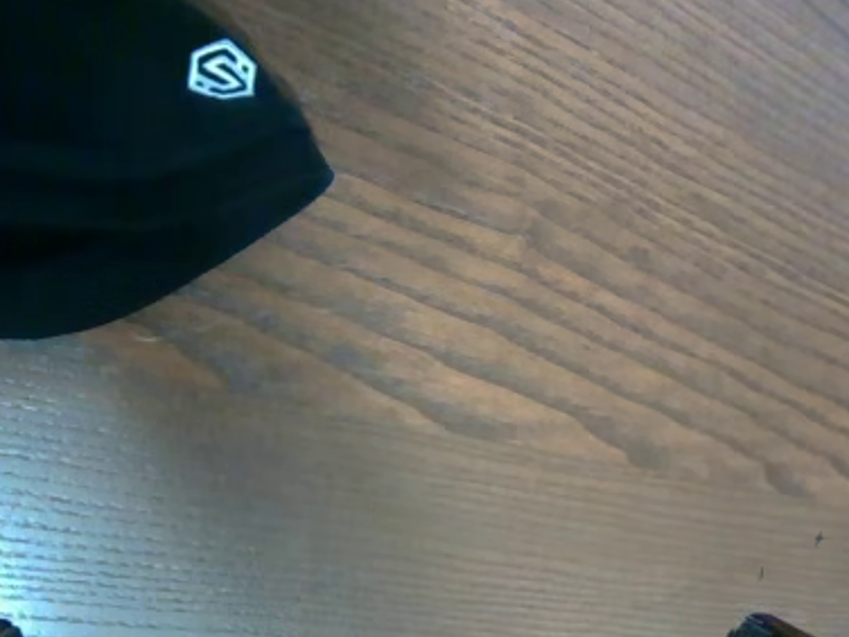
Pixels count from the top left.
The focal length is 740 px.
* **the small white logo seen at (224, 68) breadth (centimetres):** 1.7
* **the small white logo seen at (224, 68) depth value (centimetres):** 19.3
